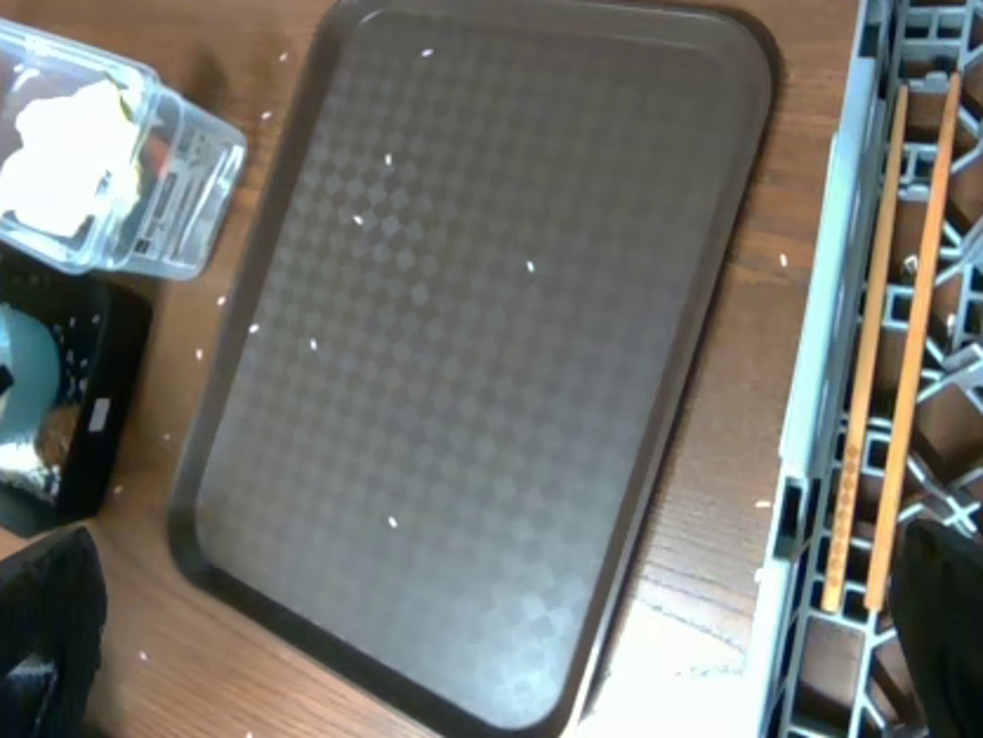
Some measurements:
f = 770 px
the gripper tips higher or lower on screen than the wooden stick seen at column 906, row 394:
lower
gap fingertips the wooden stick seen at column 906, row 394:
29.1 centimetres
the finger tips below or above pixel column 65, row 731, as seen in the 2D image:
above
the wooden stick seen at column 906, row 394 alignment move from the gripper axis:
right: 17.2 centimetres, then down: 9.9 centimetres
